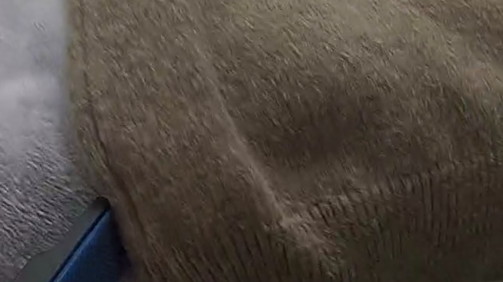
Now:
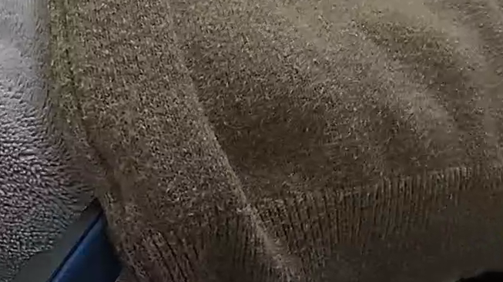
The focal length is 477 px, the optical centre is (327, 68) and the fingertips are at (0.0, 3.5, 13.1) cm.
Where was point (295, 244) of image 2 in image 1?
[362, 241]
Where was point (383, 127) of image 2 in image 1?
[447, 107]
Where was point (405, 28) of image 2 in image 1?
out of view
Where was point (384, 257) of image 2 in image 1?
[463, 242]
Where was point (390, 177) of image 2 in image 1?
[461, 159]
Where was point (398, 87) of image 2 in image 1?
[460, 61]
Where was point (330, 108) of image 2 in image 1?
[386, 94]
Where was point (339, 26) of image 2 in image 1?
[389, 5]
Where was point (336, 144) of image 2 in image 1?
[396, 130]
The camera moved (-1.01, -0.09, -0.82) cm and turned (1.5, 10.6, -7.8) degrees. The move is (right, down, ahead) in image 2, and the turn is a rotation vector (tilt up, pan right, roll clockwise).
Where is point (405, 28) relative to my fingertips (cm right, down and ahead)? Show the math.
In image 1: out of view, so can't triangulate
Estimated depth ≈ 17.8 cm
Right of the camera = (x − centre x) × depth / focal length = (405 − 327) × 17.8 / 477 = 2.9 cm
Down from the camera = (y − centre y) × depth / focal length = (28 − 68) × 17.8 / 477 = -1.5 cm
From the fingertips = (right, down, depth) − fingertips = (2.9, -1.5, 17.8) − (0.0, 3.5, 13.1) = (2.9, -5.0, 4.7) cm
Would closing now pinch that exact spot? no
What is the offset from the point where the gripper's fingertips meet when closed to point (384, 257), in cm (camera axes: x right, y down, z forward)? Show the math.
In image 1: (463, 242)
Lens distortion: too large to triangulate
Estimated depth ≈ 15.0 cm
Right of the camera ≈ 1.9 cm
Down from the camera ≈ 6.3 cm
From the fingertips = (right, down, depth) − fingertips = (1.9, 6.3, 15.0) − (0.0, 3.5, 13.1) = (1.9, 2.8, 1.9) cm
Would closing now pinch that exact spot? no
